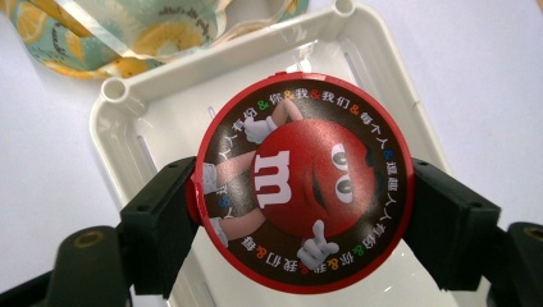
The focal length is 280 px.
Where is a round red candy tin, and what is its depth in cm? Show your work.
Position in the image: (304, 177)
Edges: (226, 104), (383, 261)
Size in the image = sqrt((383 - 226)**2 + (261 - 104)**2) = 222 px
Actual size ~ 6.5 cm
Distance from the camera = focal length * actual size / size in the image = 280 * 6.5 / 222 = 8.2 cm
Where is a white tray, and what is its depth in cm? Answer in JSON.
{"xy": [153, 109], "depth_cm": 20.8}
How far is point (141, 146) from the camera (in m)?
0.205
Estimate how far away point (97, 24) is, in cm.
16.0
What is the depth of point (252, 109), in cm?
8.3
